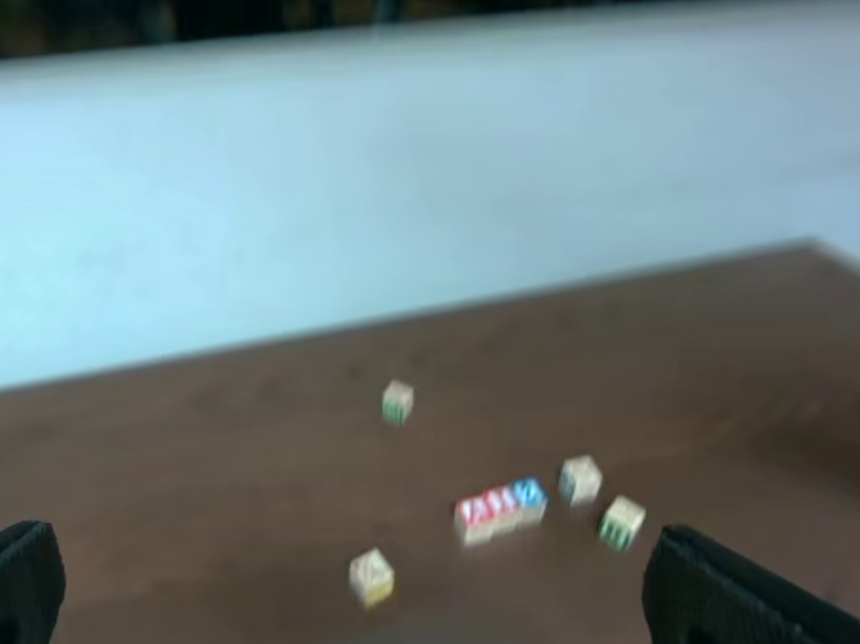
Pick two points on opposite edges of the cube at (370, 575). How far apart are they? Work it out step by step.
Physical size: about 4.2 cm
Edge pixels: (359, 558), (384, 598)
Size in pixels = sqrt((384 - 359)^2 + (598 - 558)^2) = 47 px
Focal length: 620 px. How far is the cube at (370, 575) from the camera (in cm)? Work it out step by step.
Distance from the camera = focal length * physical size / size in pixels = 620 * 4.2 / 47 = 55.4 cm
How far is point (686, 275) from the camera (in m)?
1.005
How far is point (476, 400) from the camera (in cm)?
78.7
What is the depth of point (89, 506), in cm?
67.0
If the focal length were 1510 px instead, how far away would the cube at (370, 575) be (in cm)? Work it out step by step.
Distance from the camera = focal length * physical size / size in pixels = 1510 * 4.2 / 47 = 134.9 cm
